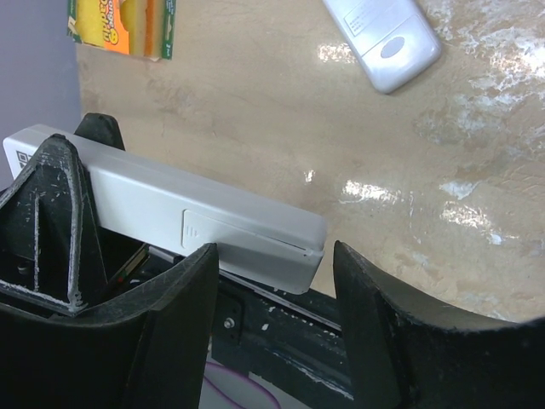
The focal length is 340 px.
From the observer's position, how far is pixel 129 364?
60 mm

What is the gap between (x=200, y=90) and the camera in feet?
1.261

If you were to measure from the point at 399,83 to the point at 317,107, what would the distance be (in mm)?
81

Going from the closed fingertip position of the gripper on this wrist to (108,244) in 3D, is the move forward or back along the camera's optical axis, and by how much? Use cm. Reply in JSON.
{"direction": "forward", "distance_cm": 4.0}

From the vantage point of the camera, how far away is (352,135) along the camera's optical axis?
30.1 cm

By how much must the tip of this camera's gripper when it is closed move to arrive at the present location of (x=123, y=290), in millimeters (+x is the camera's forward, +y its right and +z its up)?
(45, -89, -29)

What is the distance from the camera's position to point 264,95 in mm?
340

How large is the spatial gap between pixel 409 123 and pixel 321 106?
81 mm

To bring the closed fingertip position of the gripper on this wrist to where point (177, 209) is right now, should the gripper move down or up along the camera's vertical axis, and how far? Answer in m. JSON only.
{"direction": "up", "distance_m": 0.018}

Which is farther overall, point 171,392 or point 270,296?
point 270,296

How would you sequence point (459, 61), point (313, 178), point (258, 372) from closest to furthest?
point (459, 61) < point (313, 178) < point (258, 372)

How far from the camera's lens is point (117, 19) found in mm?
360

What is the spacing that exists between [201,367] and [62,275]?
10.0cm

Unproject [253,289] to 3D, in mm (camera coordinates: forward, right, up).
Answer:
(421, -33, -100)

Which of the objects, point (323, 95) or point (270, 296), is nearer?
point (323, 95)

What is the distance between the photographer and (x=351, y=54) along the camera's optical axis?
0.935 feet

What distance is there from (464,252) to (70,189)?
10.95 inches

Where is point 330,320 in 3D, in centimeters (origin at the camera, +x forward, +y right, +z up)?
(37.4, 5.8, -12.4)

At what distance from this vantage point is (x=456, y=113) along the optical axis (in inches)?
9.98

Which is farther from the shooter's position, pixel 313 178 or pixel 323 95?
pixel 313 178

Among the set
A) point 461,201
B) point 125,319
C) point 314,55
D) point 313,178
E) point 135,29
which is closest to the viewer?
point 125,319

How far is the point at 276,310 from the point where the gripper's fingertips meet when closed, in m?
0.265

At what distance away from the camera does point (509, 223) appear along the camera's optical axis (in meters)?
0.251

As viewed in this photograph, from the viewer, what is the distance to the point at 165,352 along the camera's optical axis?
3.10 inches

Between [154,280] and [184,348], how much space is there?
0.021 m

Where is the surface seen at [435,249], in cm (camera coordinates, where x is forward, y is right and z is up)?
(28.5, 13.4, -3.4)

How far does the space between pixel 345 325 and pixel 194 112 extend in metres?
0.340
